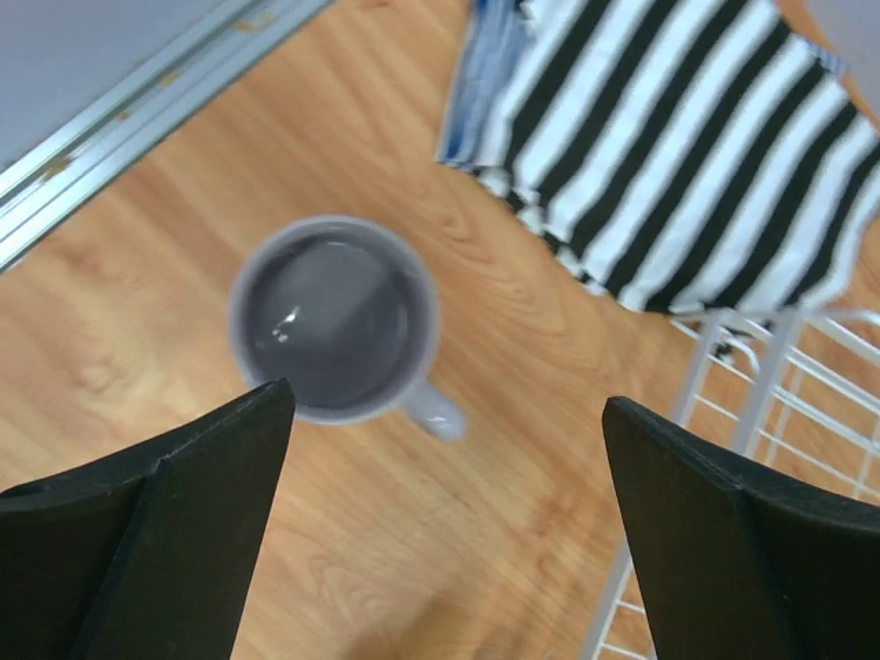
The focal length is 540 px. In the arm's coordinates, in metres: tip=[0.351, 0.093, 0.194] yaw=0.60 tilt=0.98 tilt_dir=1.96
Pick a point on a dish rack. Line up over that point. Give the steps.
Dish rack: at (792, 404)
Going straight down, the gripper lands at: (378, 388)
Gap right in the picture ≈ 0.327 m
Gap up in the picture ≈ -0.011 m
Picture right, in the arm's axes = (cos(yaw), sin(yaw)) = (cos(0.60), sin(0.60)) = (0.825, 0.565)
Picture up, in the arm's axes = (-sin(yaw), cos(yaw)) = (-0.565, 0.825)
Move = gap right × picture right + gap up × picture up = 0.327 × (0.825, 0.565) + (-0.011) × (-0.565, 0.825) = (0.276, 0.176) m
Target = tip + move = (0.351, 0.093) + (0.276, 0.176) = (0.627, 0.269) m
Length of the move = √(0.276² + 0.176²) = 0.327 m
Lined up to begin with (within 0.02 m)? 0.327 ≥ 0.02, so no
